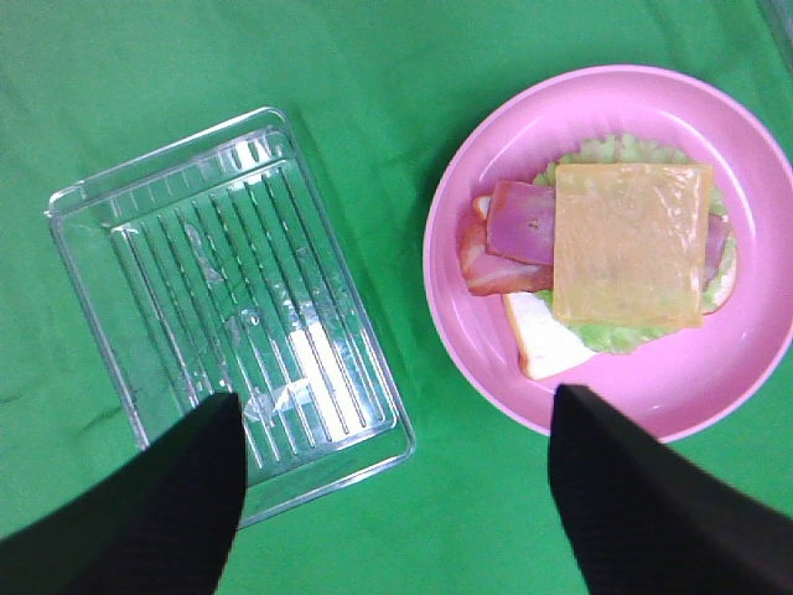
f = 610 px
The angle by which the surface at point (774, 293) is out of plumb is 36 deg.
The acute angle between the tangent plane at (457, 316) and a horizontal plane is 44 deg.
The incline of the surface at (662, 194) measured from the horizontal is 8 deg.
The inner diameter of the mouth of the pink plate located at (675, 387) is 19.8 cm.
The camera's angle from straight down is 4 deg.
